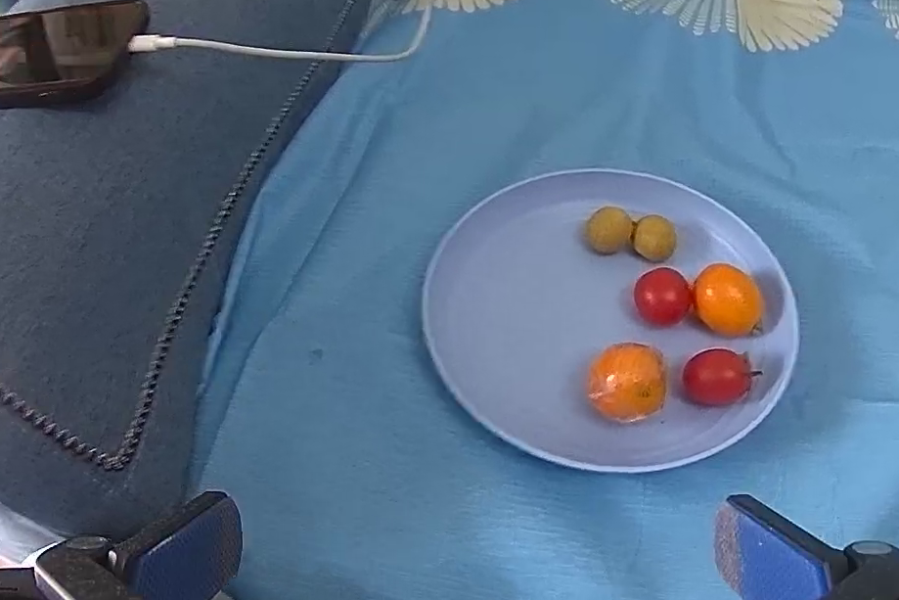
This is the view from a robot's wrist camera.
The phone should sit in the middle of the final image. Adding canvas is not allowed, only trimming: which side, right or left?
right

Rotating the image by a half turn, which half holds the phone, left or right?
right

